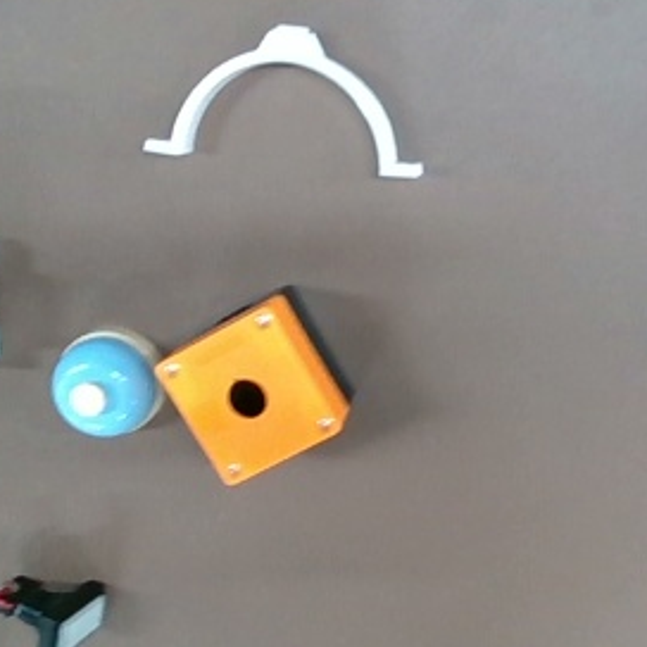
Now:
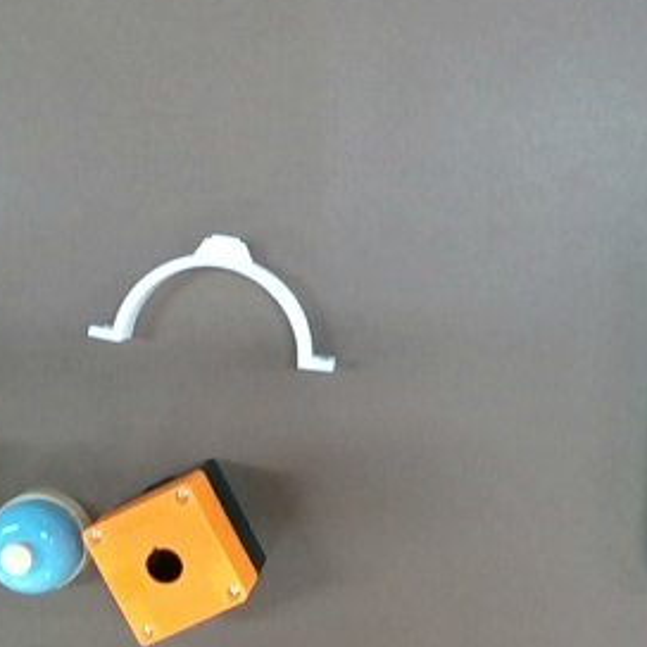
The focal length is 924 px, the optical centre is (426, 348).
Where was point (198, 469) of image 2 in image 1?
[277, 295]
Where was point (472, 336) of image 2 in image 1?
[577, 131]
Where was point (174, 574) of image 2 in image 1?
[259, 407]
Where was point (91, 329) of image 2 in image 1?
[148, 143]
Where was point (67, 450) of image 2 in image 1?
[132, 282]
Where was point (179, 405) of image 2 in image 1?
[251, 226]
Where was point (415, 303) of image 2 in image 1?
[511, 95]
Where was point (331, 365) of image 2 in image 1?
[418, 171]
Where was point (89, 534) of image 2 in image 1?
[163, 368]
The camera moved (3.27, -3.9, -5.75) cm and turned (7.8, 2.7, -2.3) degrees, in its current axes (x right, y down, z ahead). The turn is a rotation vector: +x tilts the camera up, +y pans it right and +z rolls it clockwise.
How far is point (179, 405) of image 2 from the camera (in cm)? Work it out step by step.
Same point in image 1: (251, 226)
Lens distortion: small
With the camera's turn undone = (251, 226) rotated by (-7.8, -2.7, 2.3) degrees = (210, 344)
Disparity in y = 344 - 405 = -61 px
Pixels from centre = 344 - 348 = -4 px
Depth = (focal length * move down - pixels from centre * move ahead) / disparity = (924 * (-3.9) - (-4) * (-5.75)) / (-61) = (-3603.6 - 23) / (-61) = -3626.6 / (-61) = 59.5 cm
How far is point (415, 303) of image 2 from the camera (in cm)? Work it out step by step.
Same point in image 1: (511, 95)
Lens distortion: small
With the camera's turn undone = (511, 95) rotated by (-7.8, -2.7, 2.3) degrees = (473, 229)
Disparity in y = 229 - 303 = -74 px
Pixels from centre = 229 - 348 = -119 px
Depth = (focal length * move down - pixels from centre * move ahead) / disparity = (924 * (-3.9) - (-119) * (-5.75)) / (-74) = (-3603.6 - 684.25) / (-74) = -4287.85 / (-74) = 57.9 cm
